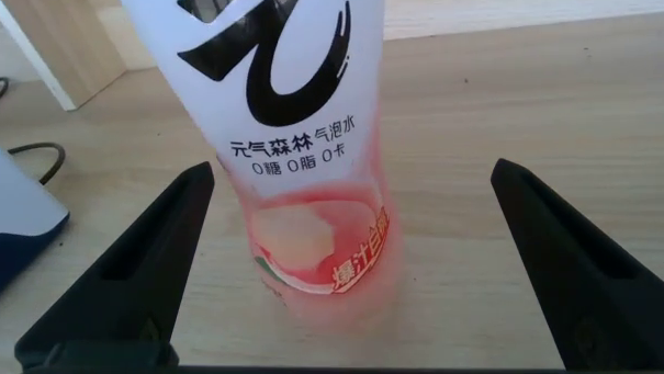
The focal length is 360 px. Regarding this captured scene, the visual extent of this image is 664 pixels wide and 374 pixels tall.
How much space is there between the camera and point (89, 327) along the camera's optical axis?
6.4cm

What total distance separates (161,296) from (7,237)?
0.677ft

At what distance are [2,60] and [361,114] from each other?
673 millimetres

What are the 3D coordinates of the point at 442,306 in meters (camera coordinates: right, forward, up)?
(0.052, 0.166, -0.056)

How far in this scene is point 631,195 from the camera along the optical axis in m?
0.196

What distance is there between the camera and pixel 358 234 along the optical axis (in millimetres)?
124

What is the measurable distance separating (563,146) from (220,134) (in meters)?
0.230

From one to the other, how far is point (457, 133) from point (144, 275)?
0.234 meters

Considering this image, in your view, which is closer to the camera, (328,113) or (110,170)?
(328,113)

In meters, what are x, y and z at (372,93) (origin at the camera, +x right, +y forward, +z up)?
(0.011, 0.098, 0.026)

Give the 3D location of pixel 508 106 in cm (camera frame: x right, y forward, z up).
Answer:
(13.5, 27.4, 6.1)

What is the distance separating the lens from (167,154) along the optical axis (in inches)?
12.12

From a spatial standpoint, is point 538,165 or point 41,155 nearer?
point 538,165

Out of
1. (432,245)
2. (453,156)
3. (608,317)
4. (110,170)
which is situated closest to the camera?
(608,317)

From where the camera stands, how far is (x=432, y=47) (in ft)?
1.208

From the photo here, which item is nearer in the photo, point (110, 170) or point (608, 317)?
point (608, 317)

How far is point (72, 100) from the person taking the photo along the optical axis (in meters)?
0.419

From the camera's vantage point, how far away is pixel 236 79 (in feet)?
0.254

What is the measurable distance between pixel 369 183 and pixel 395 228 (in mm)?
93

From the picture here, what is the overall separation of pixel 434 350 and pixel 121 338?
0.417ft

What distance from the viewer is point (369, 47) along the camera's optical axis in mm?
87

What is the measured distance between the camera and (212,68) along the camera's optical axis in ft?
0.250

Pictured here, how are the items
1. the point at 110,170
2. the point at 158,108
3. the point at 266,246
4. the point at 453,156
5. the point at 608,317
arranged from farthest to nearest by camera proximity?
1. the point at 158,108
2. the point at 110,170
3. the point at 453,156
4. the point at 266,246
5. the point at 608,317
